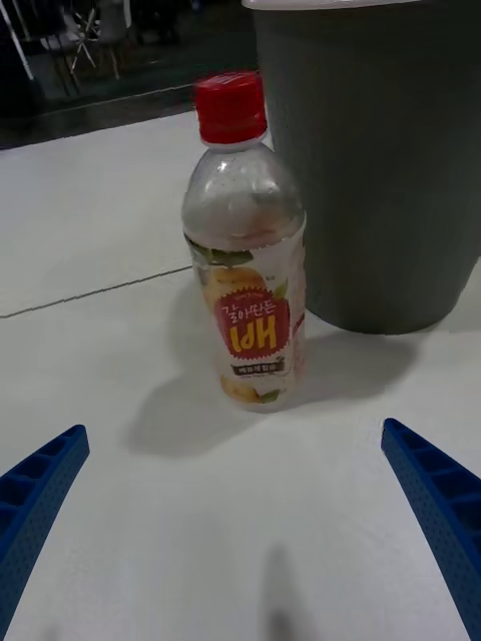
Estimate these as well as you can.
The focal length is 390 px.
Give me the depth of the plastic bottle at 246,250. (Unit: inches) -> 7.9 inches
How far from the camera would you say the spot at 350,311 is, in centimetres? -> 32.8 centimetres
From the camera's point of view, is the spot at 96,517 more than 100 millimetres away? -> yep
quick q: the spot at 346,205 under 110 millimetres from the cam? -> nope
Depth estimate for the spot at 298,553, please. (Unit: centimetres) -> 22.1 centimetres
